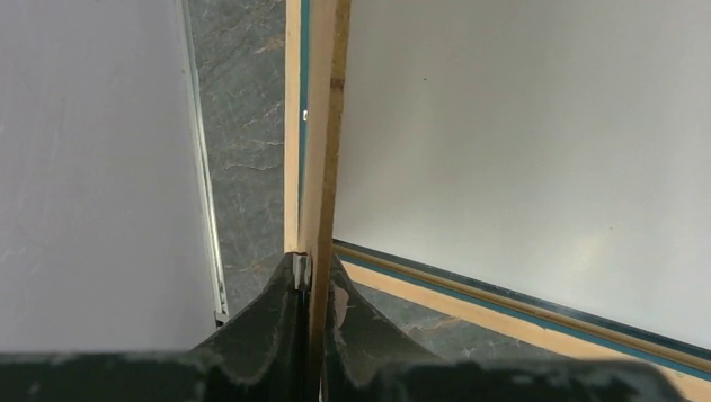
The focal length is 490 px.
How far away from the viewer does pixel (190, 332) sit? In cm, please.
about 58.1 centimeters
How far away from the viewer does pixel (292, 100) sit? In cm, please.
about 40.1 centimeters
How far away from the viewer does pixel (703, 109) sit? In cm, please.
about 25.5 centimeters
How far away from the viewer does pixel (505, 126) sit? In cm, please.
about 31.1 centimeters
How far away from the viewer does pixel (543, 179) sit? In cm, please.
about 30.5 centimeters
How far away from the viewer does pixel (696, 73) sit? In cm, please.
about 25.3 centimeters
